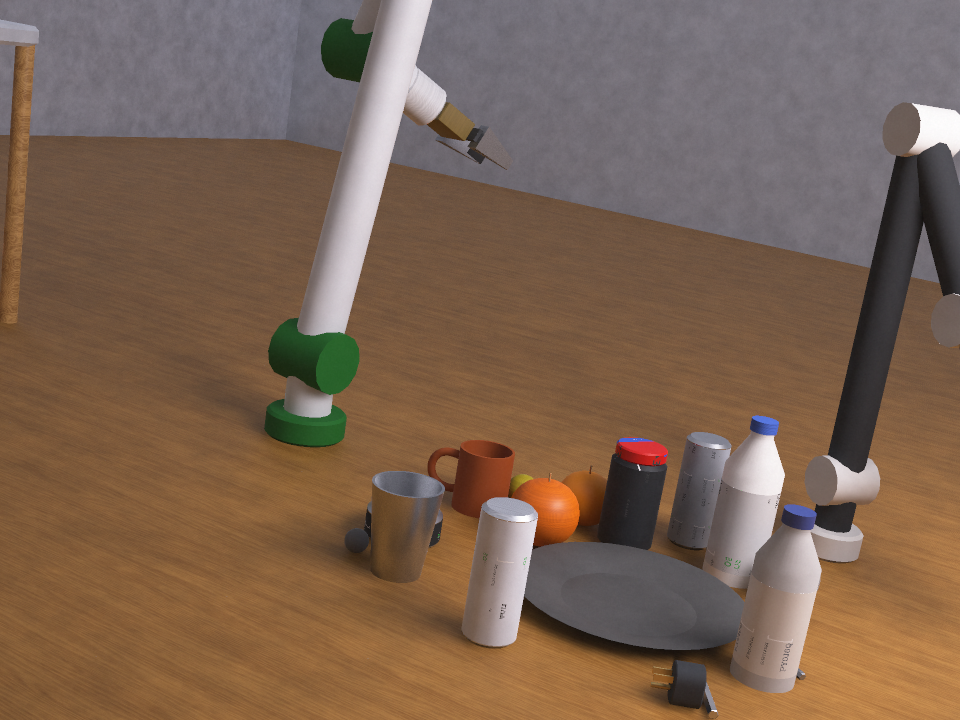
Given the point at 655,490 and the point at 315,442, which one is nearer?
the point at 655,490

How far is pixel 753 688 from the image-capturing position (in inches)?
46.28

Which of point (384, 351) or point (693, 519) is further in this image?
point (384, 351)

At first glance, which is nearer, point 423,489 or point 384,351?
point 423,489

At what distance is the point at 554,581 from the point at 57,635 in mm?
508

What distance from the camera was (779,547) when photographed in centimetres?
115.5

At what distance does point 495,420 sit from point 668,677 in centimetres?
80.3

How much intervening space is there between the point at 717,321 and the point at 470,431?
49.68 inches

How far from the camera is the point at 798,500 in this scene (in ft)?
5.697

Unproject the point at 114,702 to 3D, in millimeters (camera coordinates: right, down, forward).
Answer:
(-288, 270, 986)

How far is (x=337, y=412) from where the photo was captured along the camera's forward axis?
1683mm

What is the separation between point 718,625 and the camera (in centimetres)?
127.2

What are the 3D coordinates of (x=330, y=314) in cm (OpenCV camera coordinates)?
(-19.3, -5.9, 162.0)

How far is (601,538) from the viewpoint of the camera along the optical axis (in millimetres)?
1459

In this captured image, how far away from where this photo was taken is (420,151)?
16.766ft

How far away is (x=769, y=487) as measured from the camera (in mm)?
1375

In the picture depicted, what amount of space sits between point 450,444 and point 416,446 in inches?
2.17
